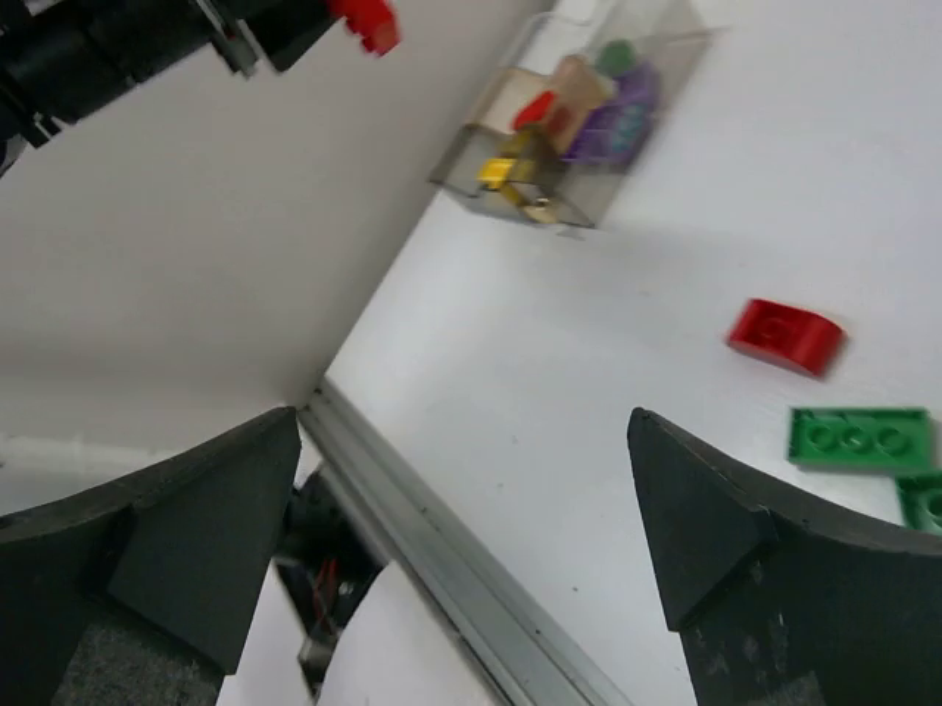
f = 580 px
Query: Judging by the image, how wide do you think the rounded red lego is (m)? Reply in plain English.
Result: The breadth of the rounded red lego is about 0.036 m.
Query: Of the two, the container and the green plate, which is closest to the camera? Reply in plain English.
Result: Weighing the container against the green plate for camera distance, the nearer is the green plate.
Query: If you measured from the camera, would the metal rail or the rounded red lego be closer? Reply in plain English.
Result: The metal rail and the rounded red lego differ in depth, and the closer of them is the rounded red lego.
